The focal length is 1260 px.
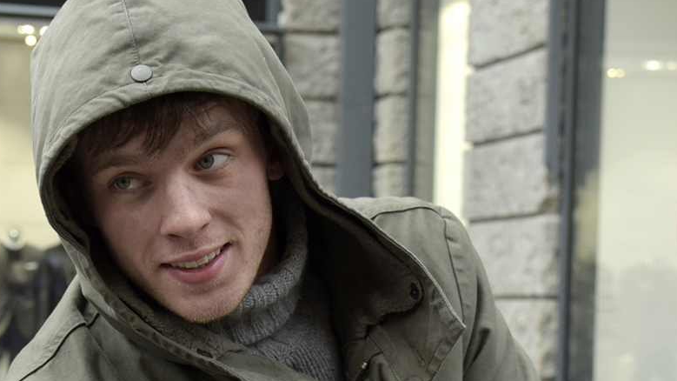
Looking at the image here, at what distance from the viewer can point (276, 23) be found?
8.41m

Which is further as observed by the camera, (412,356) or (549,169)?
(549,169)

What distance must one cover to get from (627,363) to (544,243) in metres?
0.73

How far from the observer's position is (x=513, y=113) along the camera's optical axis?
6824mm

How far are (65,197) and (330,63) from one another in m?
6.57

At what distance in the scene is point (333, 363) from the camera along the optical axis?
194cm

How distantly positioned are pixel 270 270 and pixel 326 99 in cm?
644

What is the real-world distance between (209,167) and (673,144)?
4.80 m

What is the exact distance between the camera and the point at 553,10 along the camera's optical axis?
21.4 feet

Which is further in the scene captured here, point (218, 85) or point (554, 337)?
point (554, 337)

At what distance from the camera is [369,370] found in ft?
6.03

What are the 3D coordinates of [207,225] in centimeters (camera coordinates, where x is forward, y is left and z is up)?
(183, 19, -5)

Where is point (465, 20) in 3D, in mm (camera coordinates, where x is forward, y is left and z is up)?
(7772, -756, 1017)

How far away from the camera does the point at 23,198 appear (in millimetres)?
8967

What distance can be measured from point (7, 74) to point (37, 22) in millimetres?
662

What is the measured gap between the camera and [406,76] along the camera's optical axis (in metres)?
8.28

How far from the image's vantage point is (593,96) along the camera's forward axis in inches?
258

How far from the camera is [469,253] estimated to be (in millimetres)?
2096

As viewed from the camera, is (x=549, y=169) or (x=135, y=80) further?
(x=549, y=169)

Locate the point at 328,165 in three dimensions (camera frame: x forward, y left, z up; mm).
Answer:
(8439, 74, 162)

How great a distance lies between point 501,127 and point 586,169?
0.60 meters
